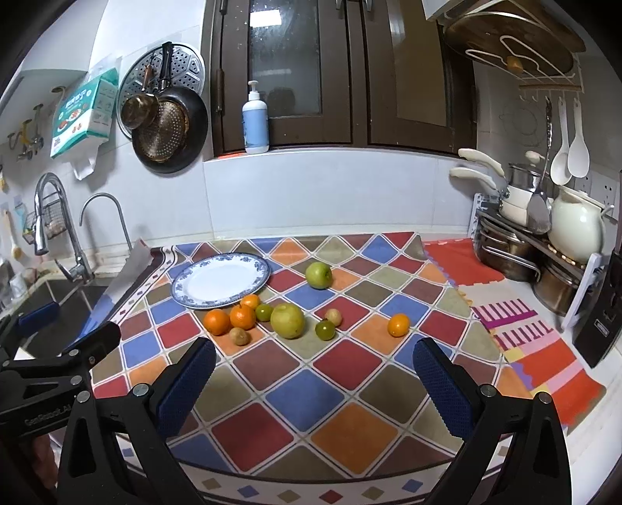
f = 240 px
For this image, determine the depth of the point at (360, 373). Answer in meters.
0.277 m

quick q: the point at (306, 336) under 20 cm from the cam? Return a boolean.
false

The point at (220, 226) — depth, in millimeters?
579 mm

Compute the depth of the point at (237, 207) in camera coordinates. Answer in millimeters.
557 mm

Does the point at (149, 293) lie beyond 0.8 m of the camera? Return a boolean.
false

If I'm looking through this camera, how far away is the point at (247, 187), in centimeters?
53.5 cm

